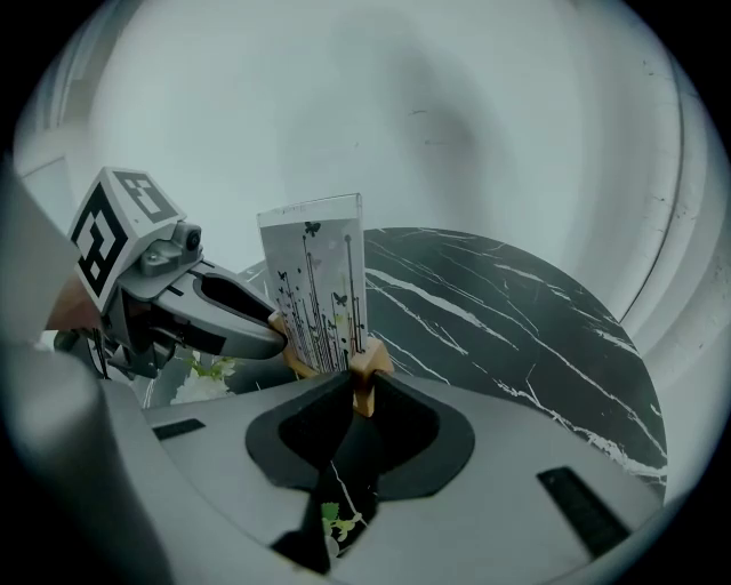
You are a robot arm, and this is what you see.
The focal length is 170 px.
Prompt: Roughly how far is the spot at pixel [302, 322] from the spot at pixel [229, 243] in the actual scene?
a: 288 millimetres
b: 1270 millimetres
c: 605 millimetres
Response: c

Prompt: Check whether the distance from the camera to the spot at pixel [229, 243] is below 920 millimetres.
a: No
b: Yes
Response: b

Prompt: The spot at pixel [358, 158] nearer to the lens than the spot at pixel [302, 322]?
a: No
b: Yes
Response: a

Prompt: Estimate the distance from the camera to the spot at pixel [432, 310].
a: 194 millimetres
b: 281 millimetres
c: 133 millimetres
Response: a

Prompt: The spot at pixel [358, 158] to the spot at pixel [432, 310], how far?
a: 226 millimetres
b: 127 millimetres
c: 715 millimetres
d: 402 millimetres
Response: d

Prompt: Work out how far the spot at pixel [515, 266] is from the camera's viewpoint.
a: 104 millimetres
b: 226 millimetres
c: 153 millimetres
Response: b

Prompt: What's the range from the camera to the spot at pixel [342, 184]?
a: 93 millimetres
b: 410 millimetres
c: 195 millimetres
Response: b

